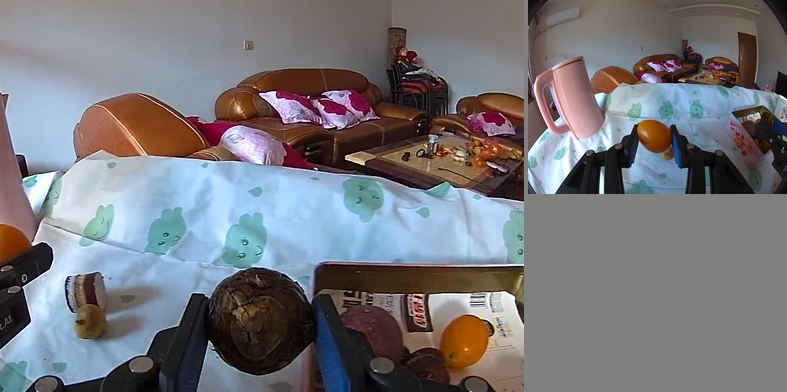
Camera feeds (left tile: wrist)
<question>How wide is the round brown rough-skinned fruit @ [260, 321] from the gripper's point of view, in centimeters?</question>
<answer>3.6 cm</answer>
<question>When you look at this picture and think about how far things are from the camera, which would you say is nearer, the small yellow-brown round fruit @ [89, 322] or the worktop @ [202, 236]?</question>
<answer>the small yellow-brown round fruit</answer>
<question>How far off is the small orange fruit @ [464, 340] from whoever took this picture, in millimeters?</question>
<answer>170 mm</answer>
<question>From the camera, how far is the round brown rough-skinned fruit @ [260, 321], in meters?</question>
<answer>0.100 m</answer>
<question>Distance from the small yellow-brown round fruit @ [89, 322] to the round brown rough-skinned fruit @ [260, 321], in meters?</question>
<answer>0.177 m</answer>
